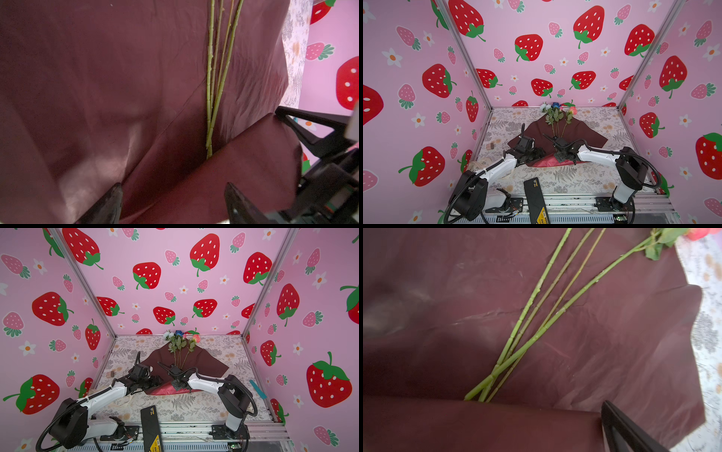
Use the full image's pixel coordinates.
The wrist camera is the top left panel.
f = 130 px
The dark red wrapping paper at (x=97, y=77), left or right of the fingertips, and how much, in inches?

2.7 inches to the left

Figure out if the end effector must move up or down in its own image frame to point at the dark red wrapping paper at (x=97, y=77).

Up

